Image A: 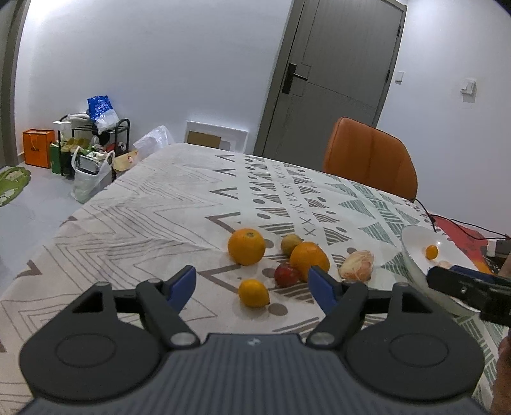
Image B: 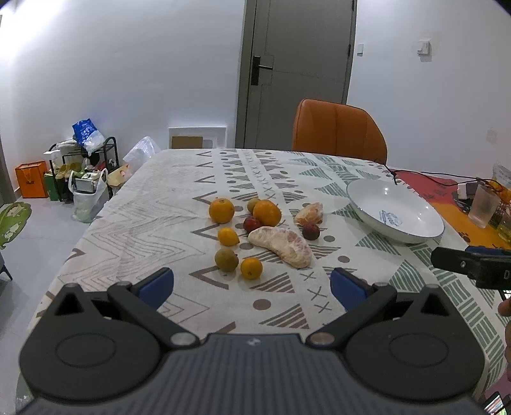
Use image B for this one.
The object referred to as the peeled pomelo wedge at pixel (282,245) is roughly 8.5 centimeters long.
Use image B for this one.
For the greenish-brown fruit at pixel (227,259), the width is 2.5 centimeters.
